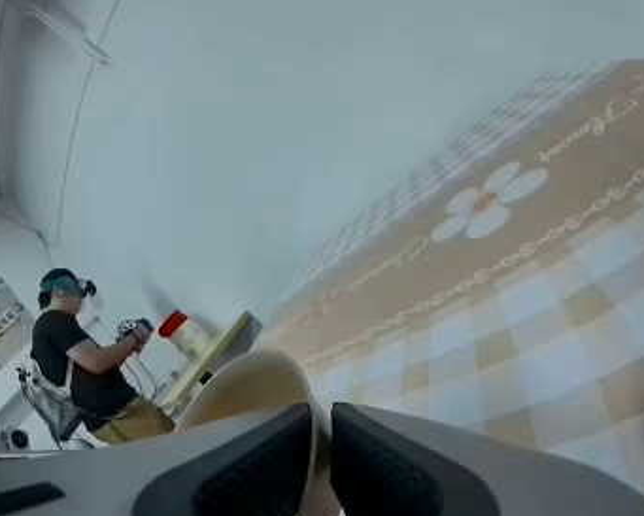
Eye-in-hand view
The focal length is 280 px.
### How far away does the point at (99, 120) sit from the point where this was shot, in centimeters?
115 centimeters

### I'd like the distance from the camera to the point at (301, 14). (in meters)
0.74 meters

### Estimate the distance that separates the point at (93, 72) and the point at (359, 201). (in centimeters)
143 centimeters

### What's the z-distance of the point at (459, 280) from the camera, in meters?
0.29 meters

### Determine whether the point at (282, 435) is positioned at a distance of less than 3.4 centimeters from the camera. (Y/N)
N

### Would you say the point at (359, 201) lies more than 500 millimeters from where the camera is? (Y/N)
Y

